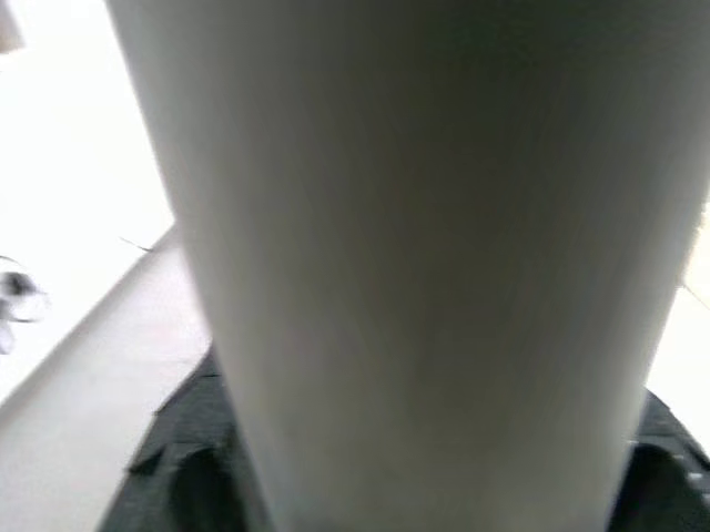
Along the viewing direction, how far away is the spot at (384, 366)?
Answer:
54 mm
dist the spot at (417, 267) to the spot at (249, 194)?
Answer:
21 mm
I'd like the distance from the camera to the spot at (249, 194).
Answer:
51 mm
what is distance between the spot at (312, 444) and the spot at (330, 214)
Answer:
34 mm
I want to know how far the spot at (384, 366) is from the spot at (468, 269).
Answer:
15 mm
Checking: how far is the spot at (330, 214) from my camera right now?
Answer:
49 mm
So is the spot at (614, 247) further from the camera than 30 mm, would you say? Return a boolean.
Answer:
true
